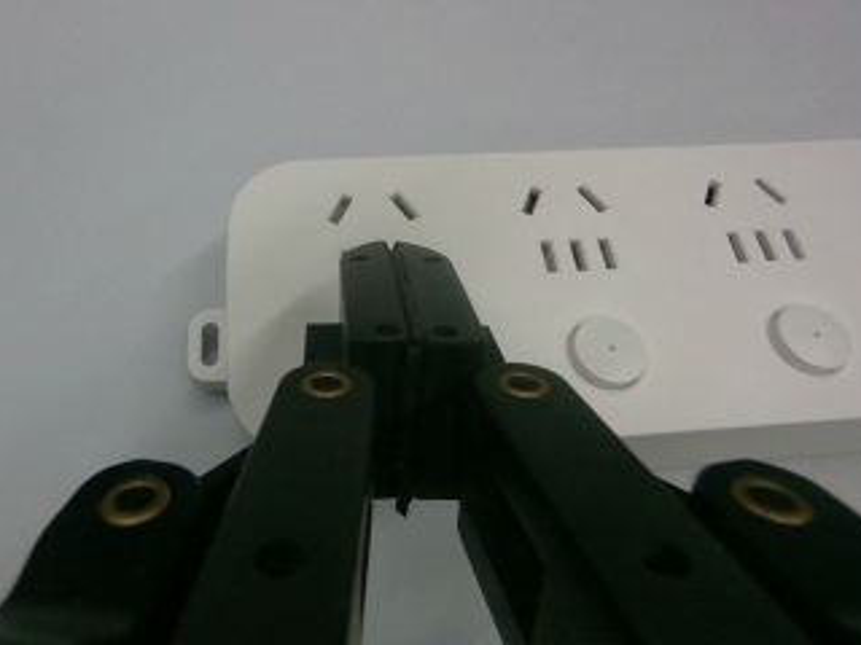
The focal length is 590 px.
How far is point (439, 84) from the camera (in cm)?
18.7
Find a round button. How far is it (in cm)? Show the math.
Pixel: (604, 342)
Opposite edges: (571, 353), (647, 353)
Span in pixels = 647 - 571 = 76 px
Physical span: about 1.5 cm
Distance from the camera = focal length * physical span / span in pixels = 590 * 1.5 / 76 = 11.6 cm
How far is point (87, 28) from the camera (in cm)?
19.5
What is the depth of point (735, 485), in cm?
6.2
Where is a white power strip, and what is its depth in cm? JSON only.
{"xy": [692, 275], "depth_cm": 12.3}
